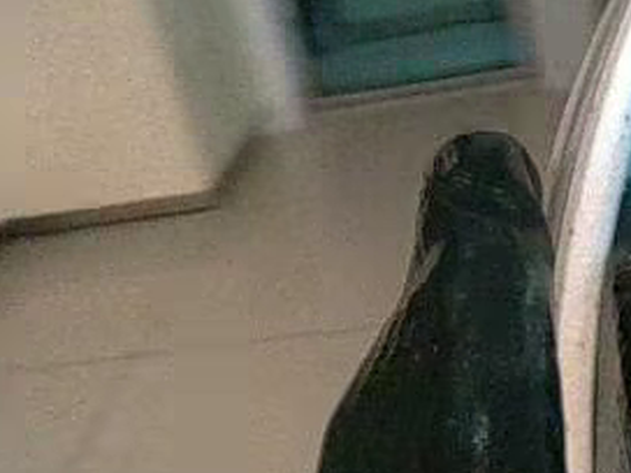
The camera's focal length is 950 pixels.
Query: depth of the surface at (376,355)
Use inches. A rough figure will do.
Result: Roughly 3 in from the viewpoint.
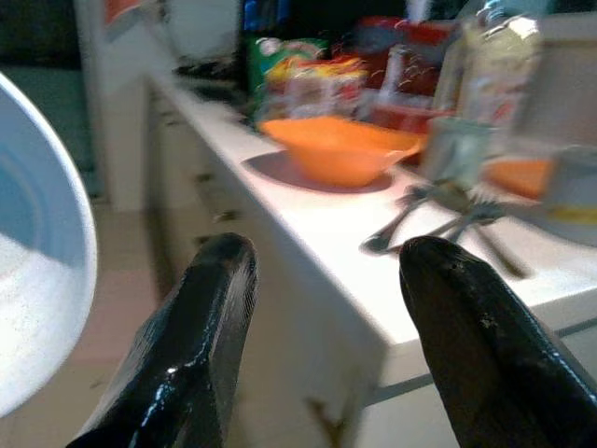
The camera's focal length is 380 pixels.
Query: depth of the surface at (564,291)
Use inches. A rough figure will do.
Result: Roughly 12 in from the viewpoint.
